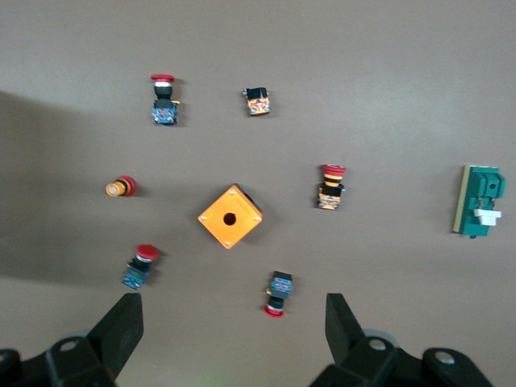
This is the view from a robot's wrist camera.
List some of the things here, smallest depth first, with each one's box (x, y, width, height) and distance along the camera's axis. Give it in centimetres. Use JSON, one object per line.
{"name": "small toy figure", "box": [243, 87, 27, 29], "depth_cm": 50.4}
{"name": "green plastic toy part", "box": [453, 165, 53, 74], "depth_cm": 50.6}
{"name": "small toy figure", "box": [151, 74, 30, 51], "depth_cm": 51.1}
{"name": "small toy figure", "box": [318, 164, 28, 46], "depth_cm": 53.0}
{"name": "small toy figure", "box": [106, 175, 30, 22], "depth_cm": 54.0}
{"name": "small toy figure", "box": [264, 271, 29, 47], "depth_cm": 56.4}
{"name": "small toy figure", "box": [123, 244, 35, 45], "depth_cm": 56.5}

